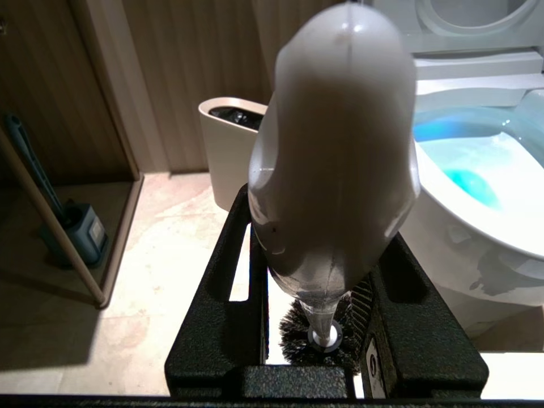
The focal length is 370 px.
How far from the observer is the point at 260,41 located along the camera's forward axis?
0.916 m

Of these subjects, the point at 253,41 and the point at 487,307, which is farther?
the point at 253,41

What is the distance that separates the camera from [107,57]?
35.96 inches

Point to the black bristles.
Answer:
[299,339]

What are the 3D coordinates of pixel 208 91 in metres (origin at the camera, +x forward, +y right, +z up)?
(1.004, -0.174, 0.306)

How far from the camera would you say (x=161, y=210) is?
107.7 cm

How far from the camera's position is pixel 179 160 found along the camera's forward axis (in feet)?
3.836

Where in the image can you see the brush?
(339, 141)

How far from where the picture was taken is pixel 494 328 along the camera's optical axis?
2.544 ft

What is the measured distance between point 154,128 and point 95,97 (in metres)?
0.172

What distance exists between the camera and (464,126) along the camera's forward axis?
2.521 feet

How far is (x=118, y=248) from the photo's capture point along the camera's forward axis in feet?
3.155

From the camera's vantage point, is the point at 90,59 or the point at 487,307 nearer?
the point at 487,307

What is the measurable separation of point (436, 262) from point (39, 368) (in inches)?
31.82

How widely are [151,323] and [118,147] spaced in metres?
0.548

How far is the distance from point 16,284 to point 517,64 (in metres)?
1.215

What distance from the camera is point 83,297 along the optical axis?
0.874m

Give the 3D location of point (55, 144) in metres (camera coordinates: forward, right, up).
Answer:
(1.076, -0.636, 0.174)
